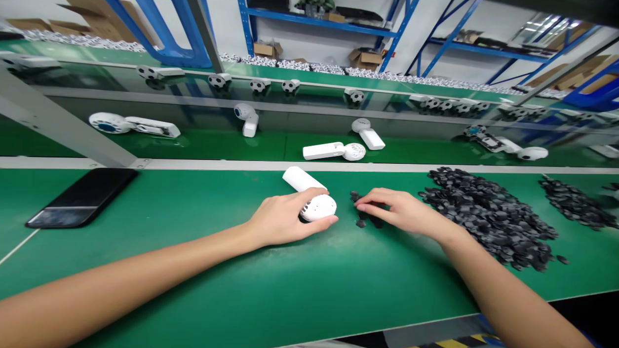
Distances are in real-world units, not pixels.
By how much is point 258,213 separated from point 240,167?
0.567ft

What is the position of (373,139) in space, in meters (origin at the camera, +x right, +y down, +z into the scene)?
(0.200, -0.140, 0.469)

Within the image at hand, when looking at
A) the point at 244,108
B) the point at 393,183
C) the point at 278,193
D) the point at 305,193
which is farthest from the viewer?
the point at 244,108

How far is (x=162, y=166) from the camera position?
1.127 ft

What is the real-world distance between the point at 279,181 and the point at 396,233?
0.284 m

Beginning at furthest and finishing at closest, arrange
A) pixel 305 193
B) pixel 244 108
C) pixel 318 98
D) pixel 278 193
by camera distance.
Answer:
1. pixel 318 98
2. pixel 244 108
3. pixel 278 193
4. pixel 305 193

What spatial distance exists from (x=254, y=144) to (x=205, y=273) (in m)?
0.426

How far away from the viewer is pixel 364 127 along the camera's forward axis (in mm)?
509

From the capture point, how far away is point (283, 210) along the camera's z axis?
0.231 meters

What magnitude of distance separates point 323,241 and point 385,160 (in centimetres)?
35.6

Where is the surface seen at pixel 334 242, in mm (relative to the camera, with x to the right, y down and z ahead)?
(45, 164, 272)

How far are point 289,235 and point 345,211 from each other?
0.144m

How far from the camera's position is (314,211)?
0.771ft

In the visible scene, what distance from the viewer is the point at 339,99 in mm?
835

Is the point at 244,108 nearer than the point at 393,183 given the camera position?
No

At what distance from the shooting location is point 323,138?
0.551 meters

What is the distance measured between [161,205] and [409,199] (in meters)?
0.454

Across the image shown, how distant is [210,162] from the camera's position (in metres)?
0.372

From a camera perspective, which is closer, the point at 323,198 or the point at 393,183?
the point at 323,198

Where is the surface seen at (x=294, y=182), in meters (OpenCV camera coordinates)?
(-0.030, 0.026, 0.323)

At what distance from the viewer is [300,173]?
0.324 m

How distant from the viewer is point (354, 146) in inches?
15.77
